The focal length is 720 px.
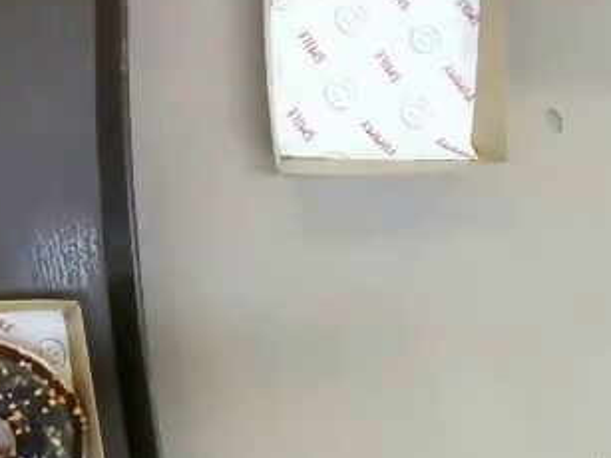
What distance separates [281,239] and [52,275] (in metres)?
0.123

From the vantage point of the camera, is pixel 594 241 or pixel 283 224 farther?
pixel 594 241

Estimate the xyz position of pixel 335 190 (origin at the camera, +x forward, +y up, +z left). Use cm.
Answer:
(39.4, 2.1, -1.6)

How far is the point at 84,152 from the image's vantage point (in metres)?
0.361

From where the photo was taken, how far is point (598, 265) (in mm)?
430

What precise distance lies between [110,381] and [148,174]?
0.359ft

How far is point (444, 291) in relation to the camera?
40.8 centimetres

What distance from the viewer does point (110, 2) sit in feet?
1.154

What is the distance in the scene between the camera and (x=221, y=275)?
38.1 centimetres

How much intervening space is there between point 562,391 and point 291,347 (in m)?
0.177

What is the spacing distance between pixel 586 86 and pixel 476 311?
0.160 metres

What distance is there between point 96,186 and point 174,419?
129mm

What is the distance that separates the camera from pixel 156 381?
374 mm

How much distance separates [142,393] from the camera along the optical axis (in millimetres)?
347

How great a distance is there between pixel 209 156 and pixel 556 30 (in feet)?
0.742

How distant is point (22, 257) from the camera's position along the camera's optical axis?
35.5 cm

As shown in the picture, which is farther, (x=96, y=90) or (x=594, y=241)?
(x=594, y=241)

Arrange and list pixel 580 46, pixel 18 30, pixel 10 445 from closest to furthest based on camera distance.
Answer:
pixel 10 445 < pixel 18 30 < pixel 580 46

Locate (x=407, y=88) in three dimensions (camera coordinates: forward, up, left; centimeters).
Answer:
(39.9, 8.0, -5.6)

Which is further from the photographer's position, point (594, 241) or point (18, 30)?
point (594, 241)

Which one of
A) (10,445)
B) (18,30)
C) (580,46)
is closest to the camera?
(10,445)

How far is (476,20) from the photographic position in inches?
15.77

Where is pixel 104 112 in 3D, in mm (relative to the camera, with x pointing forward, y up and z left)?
(360, 60, 104)
